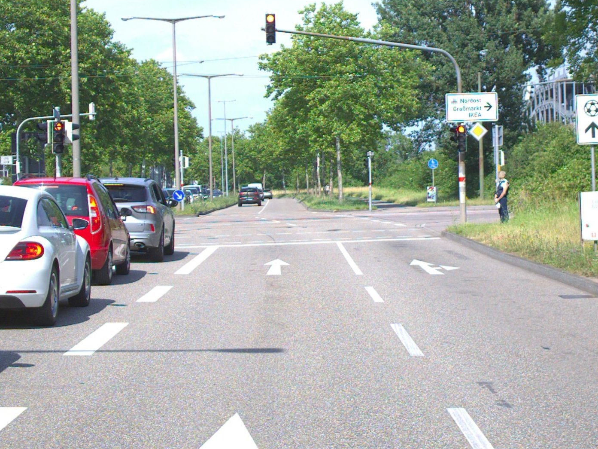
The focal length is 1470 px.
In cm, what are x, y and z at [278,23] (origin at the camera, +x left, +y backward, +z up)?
(57, -4044, 549)

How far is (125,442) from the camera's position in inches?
339

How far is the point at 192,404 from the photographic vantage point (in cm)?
1020

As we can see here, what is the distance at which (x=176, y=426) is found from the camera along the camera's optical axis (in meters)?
9.35

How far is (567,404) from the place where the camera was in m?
10.3

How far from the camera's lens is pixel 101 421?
31.2ft

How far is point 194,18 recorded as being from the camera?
249 feet

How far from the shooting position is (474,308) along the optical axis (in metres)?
18.2

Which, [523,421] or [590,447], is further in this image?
[523,421]

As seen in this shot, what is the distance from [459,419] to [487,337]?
5270 mm

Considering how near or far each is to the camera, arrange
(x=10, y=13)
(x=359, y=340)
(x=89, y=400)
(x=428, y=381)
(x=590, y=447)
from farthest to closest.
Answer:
(x=10, y=13), (x=359, y=340), (x=428, y=381), (x=89, y=400), (x=590, y=447)

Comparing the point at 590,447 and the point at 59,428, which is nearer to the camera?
the point at 590,447

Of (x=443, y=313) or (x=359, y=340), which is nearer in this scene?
(x=359, y=340)

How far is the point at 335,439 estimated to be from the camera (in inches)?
345

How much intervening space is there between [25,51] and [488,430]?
2737 inches

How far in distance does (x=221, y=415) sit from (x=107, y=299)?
9440 millimetres

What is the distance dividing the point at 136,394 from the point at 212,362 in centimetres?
188

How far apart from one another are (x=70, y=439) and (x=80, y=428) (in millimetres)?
403

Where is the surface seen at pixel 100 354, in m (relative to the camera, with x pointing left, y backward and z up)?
(1.77, -13.13, -1.15)

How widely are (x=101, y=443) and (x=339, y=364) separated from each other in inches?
162

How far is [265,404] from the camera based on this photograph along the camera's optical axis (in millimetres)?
10221

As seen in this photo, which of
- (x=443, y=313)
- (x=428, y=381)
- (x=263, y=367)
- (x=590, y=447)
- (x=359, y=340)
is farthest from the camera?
(x=443, y=313)

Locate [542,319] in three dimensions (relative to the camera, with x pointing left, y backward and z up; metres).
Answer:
(-2.77, -16.71, -1.07)
